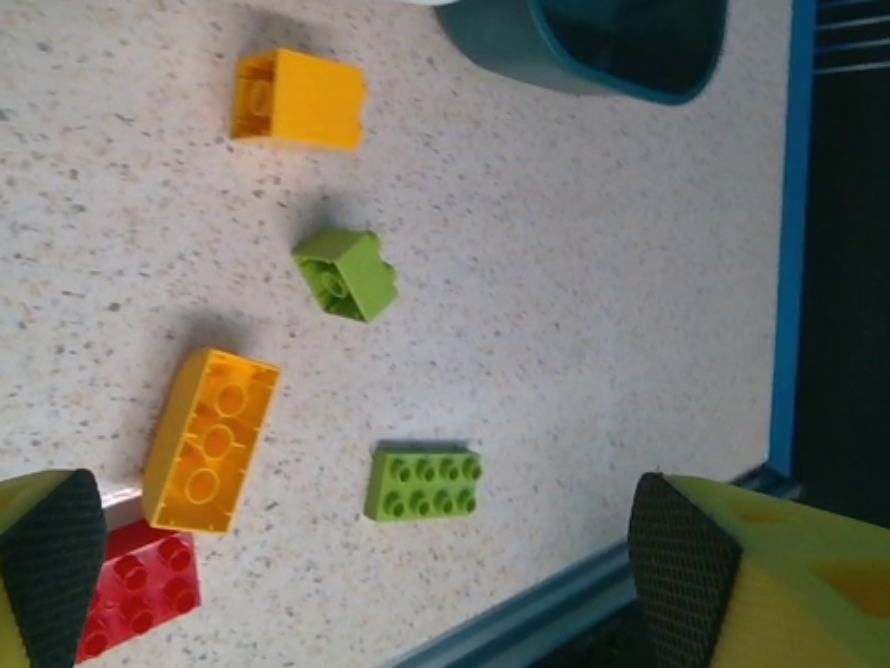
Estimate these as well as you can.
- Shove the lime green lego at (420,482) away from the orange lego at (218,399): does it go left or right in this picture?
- Right.
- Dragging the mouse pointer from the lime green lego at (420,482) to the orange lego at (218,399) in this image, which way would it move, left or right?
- Left.
